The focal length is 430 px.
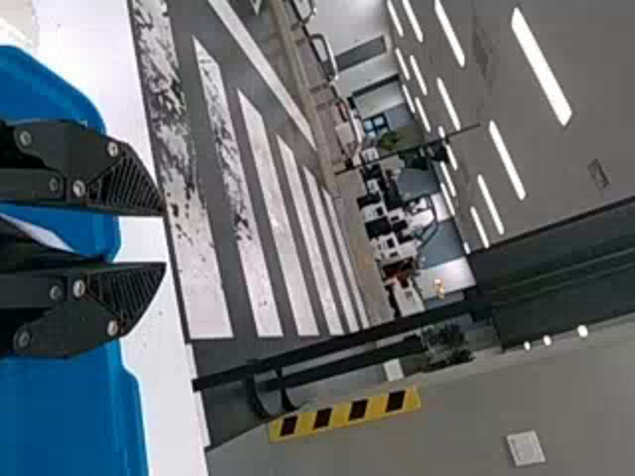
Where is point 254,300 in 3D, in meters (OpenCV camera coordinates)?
(-0.389, 0.386, 2.654)

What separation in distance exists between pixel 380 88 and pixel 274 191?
4.736 meters

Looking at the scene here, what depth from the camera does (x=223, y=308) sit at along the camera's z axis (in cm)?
222.0

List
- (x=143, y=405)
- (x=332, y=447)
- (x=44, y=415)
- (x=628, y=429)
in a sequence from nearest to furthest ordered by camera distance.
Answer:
(x=44, y=415), (x=143, y=405), (x=628, y=429), (x=332, y=447)

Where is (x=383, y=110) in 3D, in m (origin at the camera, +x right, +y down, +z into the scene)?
(1.178, -2.292, 7.740)

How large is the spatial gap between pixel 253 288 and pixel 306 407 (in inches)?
30.46

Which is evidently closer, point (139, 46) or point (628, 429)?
point (628, 429)

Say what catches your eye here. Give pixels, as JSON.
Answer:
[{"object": "black packet", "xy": [0, 244]}]

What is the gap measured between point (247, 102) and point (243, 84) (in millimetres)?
210

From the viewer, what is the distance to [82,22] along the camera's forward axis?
0.473 metres

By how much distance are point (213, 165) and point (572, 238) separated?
2.036m

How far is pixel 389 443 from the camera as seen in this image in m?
2.061

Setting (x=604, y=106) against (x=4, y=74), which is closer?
(x=4, y=74)

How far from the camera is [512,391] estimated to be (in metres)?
1.958

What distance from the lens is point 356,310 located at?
19.019ft

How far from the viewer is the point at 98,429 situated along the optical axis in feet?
0.797

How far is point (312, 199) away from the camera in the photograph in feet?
17.512

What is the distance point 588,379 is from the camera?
1.887 m
